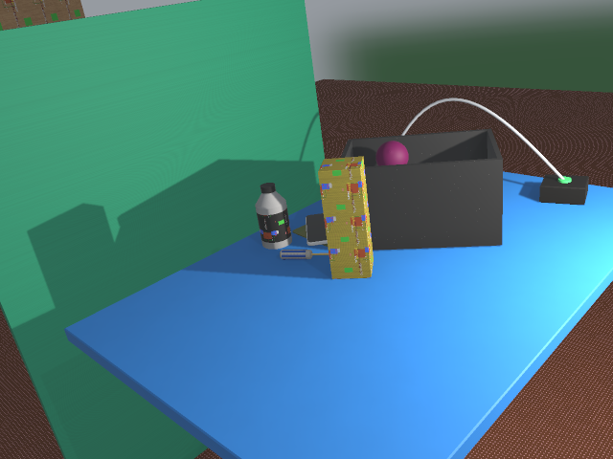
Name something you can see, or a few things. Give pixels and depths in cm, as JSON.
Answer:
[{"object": "bottle", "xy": [273, 218], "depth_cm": 116.4}, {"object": "screwdriver", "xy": [298, 254], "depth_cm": 112.3}, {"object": "ball", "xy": [392, 154], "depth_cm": 113.3}, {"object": "box", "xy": [347, 217], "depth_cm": 98.6}]

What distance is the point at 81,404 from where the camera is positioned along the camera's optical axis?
4.765 ft

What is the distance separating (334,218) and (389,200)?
13.8 cm

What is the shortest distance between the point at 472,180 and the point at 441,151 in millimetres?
198

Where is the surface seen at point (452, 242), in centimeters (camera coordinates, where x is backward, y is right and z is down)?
(-108.4, 27.9, 2.5)

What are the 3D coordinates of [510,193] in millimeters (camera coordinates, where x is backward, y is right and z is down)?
(-1288, 466, -82)

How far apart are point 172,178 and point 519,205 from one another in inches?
33.67

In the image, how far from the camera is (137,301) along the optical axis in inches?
42.13

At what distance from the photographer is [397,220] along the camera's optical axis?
1.085 m

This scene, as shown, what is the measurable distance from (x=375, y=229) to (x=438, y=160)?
9.36 inches

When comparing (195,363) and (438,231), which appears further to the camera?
(438,231)

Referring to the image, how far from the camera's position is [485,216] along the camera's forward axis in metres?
1.049

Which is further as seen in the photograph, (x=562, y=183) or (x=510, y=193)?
(x=510, y=193)

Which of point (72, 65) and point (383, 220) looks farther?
point (72, 65)

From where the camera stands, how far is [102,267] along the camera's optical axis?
4.645ft

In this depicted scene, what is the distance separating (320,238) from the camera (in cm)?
118.4

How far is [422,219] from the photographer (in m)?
1.075

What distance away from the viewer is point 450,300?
927 millimetres
